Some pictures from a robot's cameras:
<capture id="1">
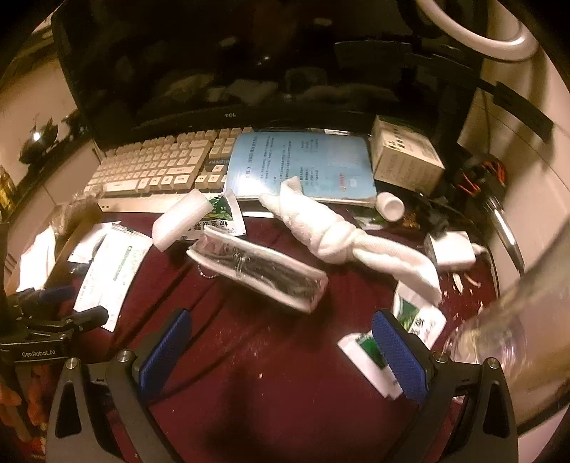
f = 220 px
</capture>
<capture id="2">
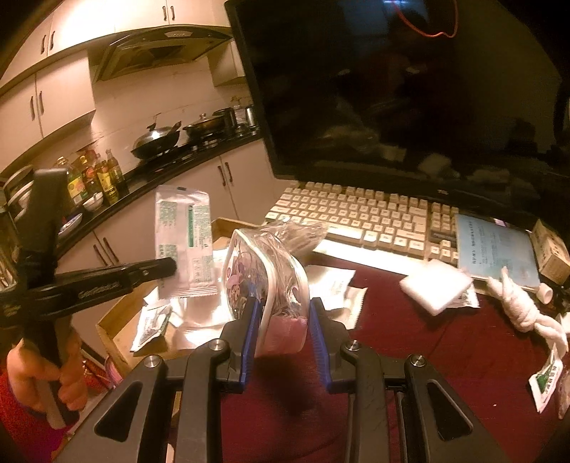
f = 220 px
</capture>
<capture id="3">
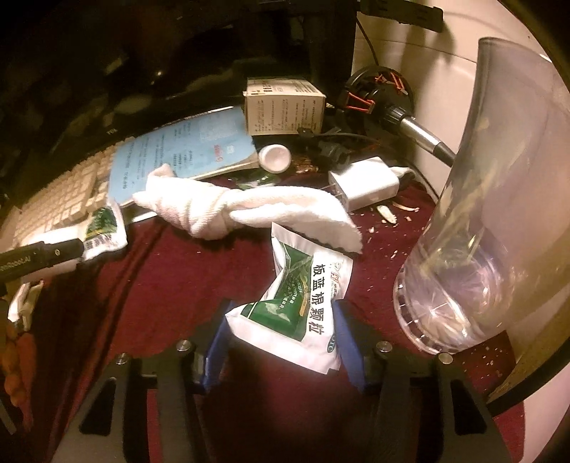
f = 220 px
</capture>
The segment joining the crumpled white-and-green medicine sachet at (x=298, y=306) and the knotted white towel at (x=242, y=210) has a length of 7.5 cm.
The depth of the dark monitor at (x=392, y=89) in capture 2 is 23.8 cm.
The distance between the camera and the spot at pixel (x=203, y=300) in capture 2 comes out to 25.0 cm.
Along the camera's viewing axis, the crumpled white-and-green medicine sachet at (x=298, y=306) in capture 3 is 11.4 cm out.
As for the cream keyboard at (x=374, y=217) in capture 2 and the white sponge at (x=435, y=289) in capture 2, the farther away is the cream keyboard.
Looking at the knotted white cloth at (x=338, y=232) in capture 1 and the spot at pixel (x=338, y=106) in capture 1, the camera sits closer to the knotted white cloth at (x=338, y=232) in capture 1.
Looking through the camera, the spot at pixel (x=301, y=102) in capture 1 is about 25.6 cm away.
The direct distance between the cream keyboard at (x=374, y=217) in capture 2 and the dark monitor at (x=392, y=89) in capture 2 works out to 21.6 cm.
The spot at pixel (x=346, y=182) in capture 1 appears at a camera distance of 23.2 cm.
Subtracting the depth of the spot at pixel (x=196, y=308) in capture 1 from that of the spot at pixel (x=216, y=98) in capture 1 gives 8.4 cm.
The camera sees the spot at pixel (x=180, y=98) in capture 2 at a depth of 123.5 cm.
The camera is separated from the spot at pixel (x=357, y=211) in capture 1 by 23.1 cm.
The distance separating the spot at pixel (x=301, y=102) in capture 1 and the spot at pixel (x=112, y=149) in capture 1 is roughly 41.6 cm.
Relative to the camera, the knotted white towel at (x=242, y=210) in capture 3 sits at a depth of 14.8 cm.
